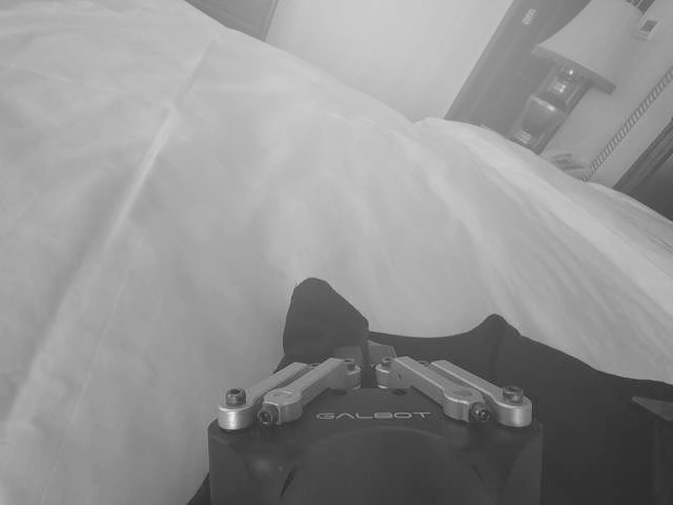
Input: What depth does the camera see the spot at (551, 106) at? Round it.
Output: Around 205 cm
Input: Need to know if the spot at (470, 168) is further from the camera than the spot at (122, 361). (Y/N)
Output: Y
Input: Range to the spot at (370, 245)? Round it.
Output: Around 39 cm
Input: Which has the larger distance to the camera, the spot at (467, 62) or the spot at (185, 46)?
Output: The spot at (467, 62)
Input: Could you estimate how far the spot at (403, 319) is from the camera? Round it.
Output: Around 32 cm
